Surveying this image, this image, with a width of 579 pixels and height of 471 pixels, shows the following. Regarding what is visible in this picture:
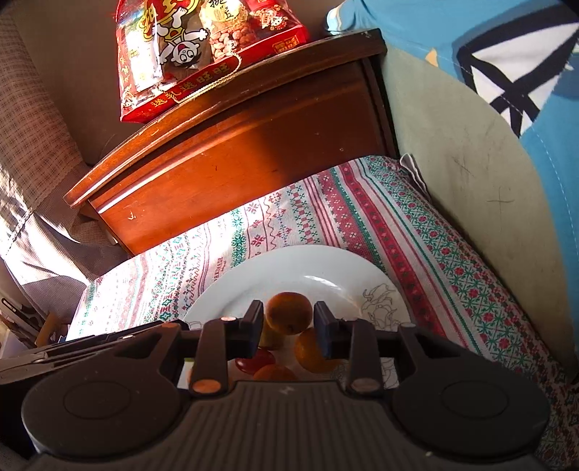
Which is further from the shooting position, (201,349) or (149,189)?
(149,189)

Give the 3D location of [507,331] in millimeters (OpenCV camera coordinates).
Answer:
(140, 55, 120)

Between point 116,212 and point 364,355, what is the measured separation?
16.14 inches

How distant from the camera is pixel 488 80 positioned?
0.092 metres

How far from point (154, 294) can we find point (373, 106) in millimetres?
358

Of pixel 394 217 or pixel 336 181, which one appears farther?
pixel 336 181

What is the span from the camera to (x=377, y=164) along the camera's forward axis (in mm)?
307

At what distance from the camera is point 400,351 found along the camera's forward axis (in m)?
0.075

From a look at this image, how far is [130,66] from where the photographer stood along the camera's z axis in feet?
1.270

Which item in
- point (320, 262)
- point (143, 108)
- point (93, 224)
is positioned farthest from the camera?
point (93, 224)

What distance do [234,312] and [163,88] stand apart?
43.6cm

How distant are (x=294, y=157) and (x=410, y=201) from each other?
15.0 centimetres

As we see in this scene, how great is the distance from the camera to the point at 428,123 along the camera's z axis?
0.201m

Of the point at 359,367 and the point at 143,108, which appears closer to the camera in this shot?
the point at 359,367

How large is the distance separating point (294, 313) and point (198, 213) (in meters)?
0.267

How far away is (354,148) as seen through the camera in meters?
0.313

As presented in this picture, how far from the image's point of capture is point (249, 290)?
0.248 m

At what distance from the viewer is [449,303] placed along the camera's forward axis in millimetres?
158

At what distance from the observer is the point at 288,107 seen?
0.276 m

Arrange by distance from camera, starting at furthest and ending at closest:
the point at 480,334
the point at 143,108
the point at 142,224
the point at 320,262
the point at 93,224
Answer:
the point at 93,224 → the point at 143,108 → the point at 142,224 → the point at 320,262 → the point at 480,334

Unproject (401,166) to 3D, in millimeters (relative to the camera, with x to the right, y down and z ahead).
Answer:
(143, -96, 304)

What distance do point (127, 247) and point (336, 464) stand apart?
463 mm

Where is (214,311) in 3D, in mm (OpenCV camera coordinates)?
(-67, 64, 243)
